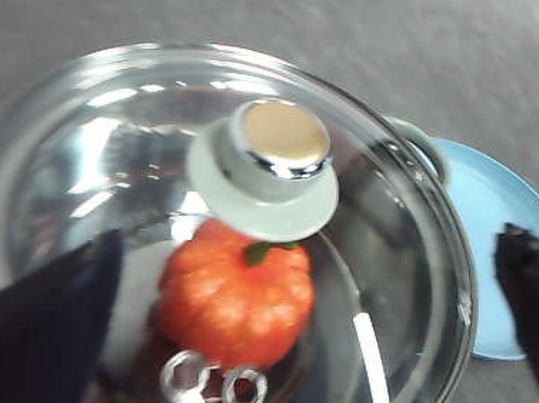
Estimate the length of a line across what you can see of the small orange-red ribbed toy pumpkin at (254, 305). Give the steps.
Physical span: about 7.8 cm
Endpoints: (162, 278), (306, 321)
Span in pixels = sqrt((306 - 162)^2 + (321 - 278)^2) = 150 px
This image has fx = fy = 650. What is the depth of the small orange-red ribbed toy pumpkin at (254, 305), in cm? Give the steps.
Depth = focal length * physical span / span in pixels = 650 * 7.8 / 150 = 33.8 cm
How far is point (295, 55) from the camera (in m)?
0.64
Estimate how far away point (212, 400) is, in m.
0.33
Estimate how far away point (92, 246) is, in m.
0.12
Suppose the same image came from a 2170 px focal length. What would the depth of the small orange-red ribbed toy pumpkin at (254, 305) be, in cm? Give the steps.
Depth = focal length * physical span / span in pixels = 2170 * 7.8 / 150 = 112.8 cm
